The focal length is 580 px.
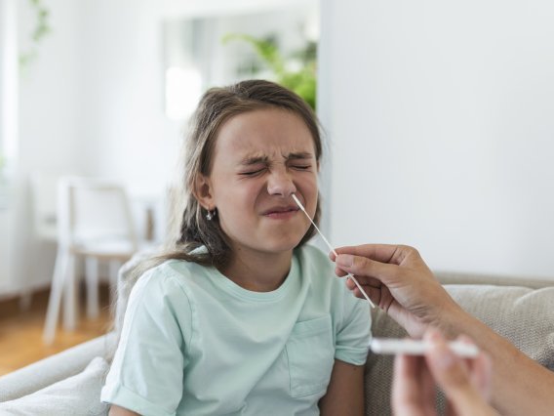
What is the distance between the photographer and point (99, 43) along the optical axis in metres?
4.25

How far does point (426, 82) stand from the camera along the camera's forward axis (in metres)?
1.40

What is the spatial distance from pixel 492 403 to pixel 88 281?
143 inches

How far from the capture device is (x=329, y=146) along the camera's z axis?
141 cm

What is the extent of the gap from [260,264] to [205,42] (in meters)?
3.21

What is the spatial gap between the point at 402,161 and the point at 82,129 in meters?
3.40

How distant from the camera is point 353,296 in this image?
1.14 meters

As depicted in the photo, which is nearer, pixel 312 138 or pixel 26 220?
pixel 312 138

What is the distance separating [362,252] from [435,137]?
52 centimetres

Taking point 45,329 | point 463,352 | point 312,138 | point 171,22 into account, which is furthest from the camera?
point 171,22

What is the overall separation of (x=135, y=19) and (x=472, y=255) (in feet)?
11.3

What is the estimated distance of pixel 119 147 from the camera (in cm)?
424

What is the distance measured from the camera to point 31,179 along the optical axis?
3718 mm

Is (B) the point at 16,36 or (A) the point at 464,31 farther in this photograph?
(B) the point at 16,36

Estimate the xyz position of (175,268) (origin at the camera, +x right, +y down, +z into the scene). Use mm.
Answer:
(-174, 102, 992)

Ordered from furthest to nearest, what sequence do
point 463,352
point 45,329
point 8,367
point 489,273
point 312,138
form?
1. point 45,329
2. point 8,367
3. point 489,273
4. point 312,138
5. point 463,352

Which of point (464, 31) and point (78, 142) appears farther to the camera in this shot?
point (78, 142)

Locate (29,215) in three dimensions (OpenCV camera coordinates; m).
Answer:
(-1.64, 0.05, 3.87)

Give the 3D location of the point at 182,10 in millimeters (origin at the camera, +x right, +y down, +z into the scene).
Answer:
(-647, -1359, 4000)

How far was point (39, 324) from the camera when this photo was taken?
139 inches

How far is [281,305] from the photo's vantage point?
1.05m

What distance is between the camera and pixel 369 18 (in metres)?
1.46

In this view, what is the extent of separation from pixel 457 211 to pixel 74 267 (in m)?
2.55
